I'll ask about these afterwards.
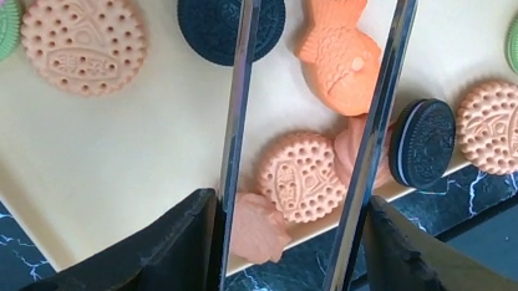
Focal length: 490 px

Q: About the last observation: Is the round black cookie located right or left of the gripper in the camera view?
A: right
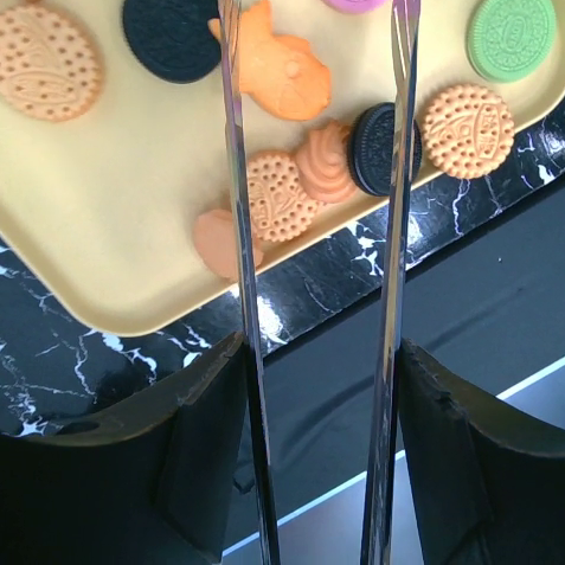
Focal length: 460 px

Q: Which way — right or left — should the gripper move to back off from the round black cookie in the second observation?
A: right
